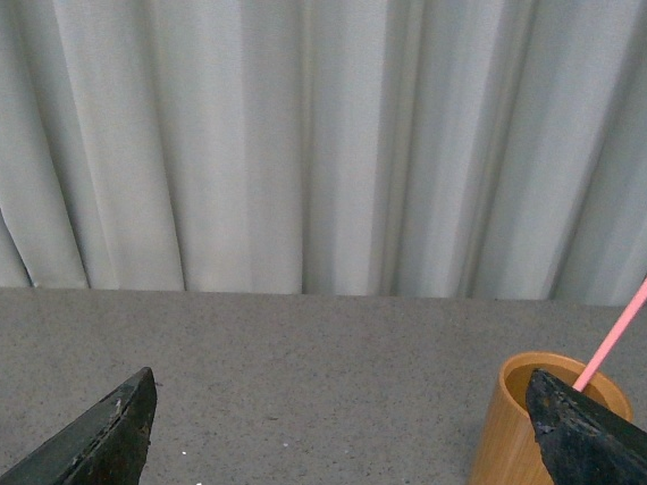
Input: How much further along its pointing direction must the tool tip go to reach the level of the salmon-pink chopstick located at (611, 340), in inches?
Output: 6.5 in from the fingertips.
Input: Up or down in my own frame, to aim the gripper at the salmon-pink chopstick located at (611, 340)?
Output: It's down in the gripper's frame.
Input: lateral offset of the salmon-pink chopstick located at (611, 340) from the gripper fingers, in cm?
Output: About 20.5 cm right.
